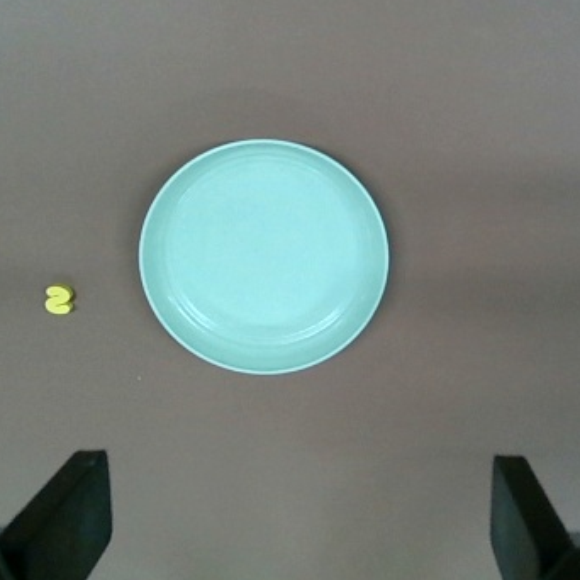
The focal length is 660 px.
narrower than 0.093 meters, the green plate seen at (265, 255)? no
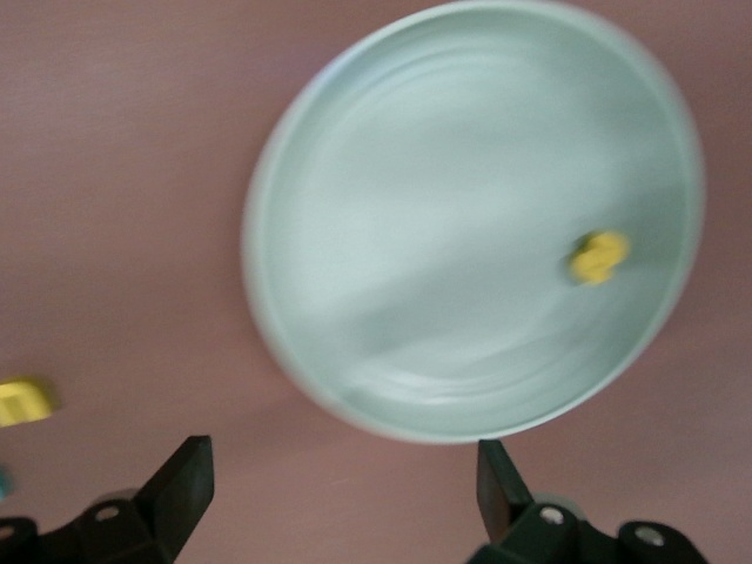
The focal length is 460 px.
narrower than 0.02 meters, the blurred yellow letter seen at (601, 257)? no
